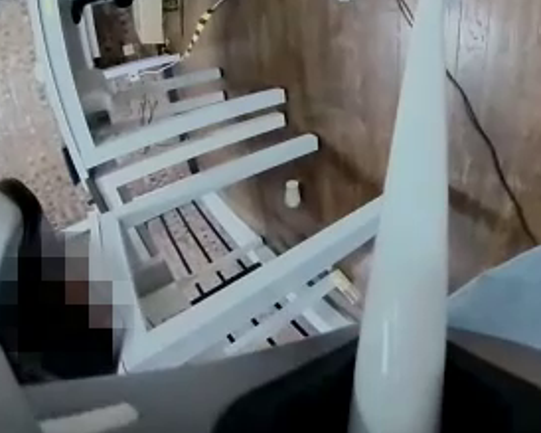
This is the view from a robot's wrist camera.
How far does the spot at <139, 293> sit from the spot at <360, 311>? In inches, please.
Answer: About 41.3 in.
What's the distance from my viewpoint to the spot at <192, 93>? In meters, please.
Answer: About 2.373 m.
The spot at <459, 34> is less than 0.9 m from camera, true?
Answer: Yes.
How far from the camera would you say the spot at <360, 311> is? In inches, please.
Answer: About 58.9 in.
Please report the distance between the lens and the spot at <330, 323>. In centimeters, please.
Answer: About 177.9 cm.
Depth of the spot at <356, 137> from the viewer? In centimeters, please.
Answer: About 88.4 cm.
